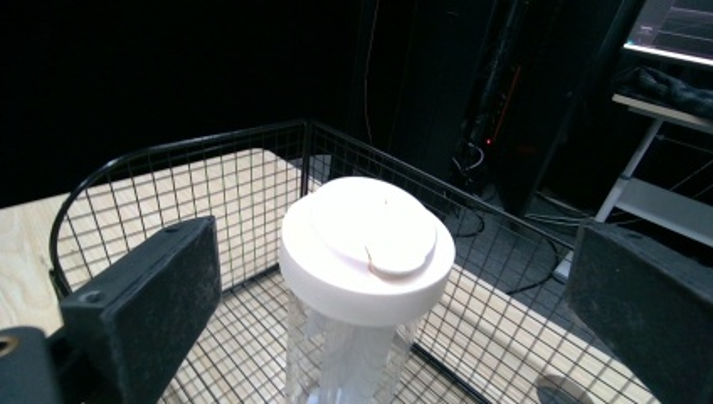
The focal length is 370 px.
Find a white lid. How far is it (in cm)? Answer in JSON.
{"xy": [367, 248], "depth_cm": 15.2}
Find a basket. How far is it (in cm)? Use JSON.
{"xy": [503, 349], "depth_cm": 34.9}
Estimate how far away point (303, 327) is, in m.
0.177
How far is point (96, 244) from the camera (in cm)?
39.1
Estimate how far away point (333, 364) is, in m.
0.179
